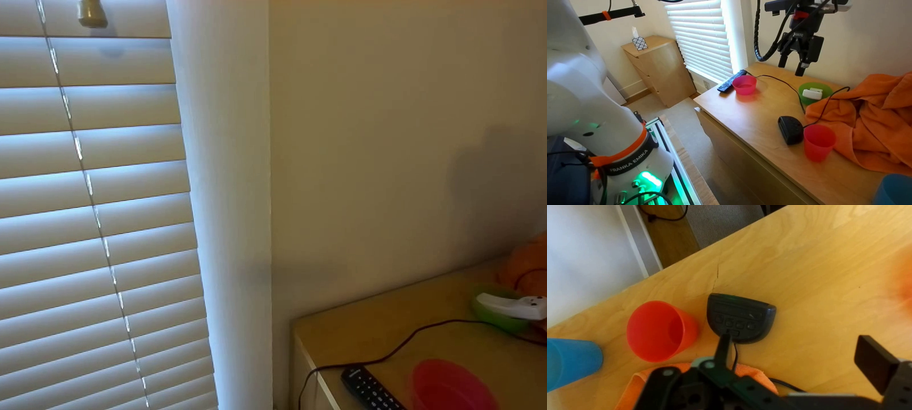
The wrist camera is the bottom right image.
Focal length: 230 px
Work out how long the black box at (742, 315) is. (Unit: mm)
93 millimeters
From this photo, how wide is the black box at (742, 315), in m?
0.062 meters
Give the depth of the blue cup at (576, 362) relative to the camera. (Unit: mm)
322 millimeters
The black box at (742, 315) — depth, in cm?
31.5 centimeters
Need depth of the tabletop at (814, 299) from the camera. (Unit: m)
0.345 meters
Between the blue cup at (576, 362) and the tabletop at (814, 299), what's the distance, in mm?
350 millimeters
